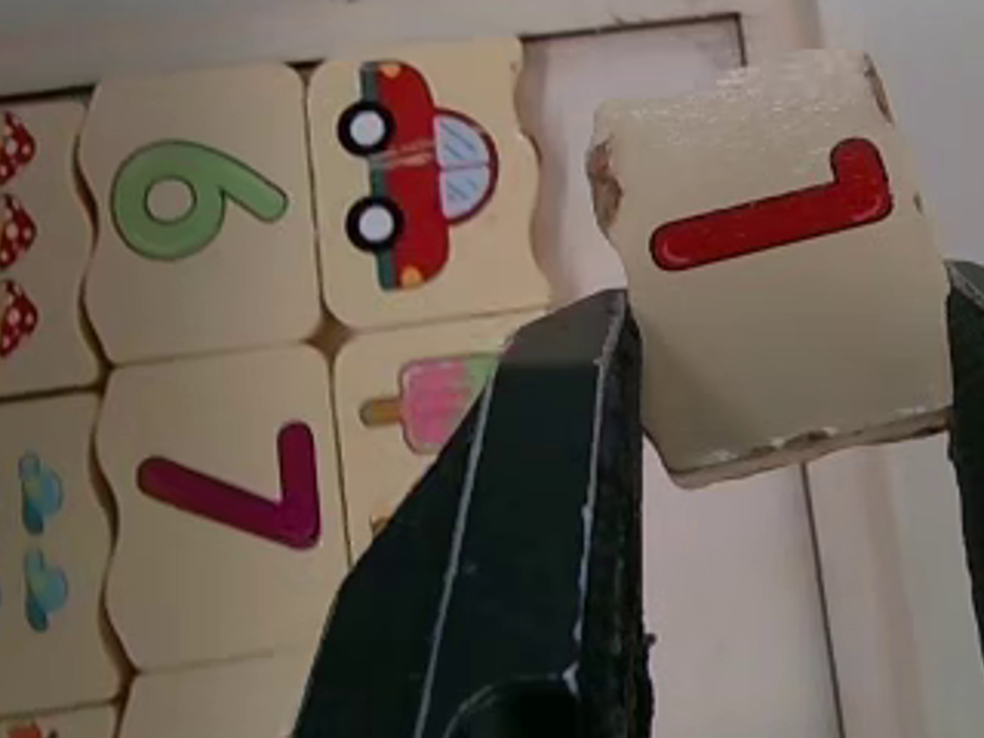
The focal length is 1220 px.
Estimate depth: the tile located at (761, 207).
The depth is 10 centimeters.
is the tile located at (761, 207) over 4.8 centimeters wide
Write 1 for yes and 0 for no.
0
